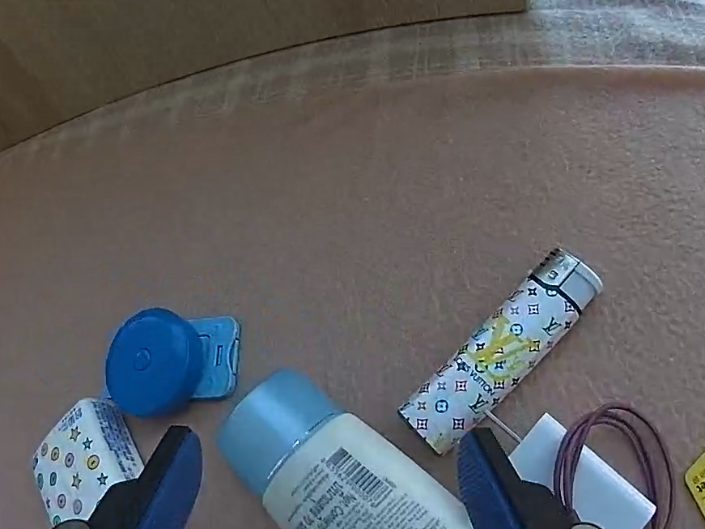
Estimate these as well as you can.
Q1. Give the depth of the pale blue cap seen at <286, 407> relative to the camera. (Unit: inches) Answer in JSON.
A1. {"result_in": 6}

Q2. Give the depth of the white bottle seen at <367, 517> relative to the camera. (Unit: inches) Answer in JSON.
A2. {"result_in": 5}

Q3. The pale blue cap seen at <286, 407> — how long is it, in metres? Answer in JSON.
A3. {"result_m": 0.04}

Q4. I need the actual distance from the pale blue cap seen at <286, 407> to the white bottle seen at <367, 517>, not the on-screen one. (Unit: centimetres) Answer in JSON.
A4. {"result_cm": 5}

